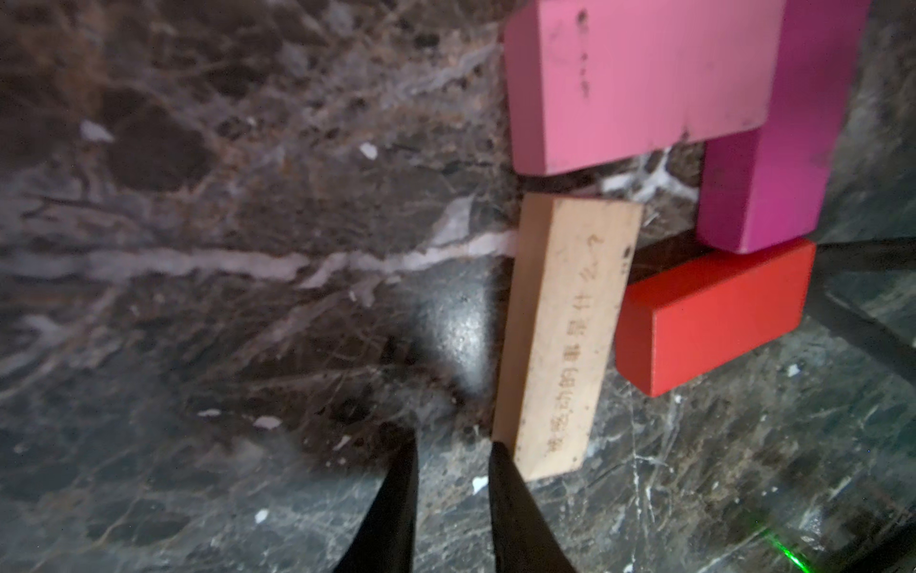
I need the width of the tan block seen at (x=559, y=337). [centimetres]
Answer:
Approx. 2.8 centimeters.
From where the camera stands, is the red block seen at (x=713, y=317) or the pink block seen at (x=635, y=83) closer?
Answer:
The pink block.
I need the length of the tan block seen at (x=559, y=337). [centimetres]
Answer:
Approx. 7.4 centimeters.
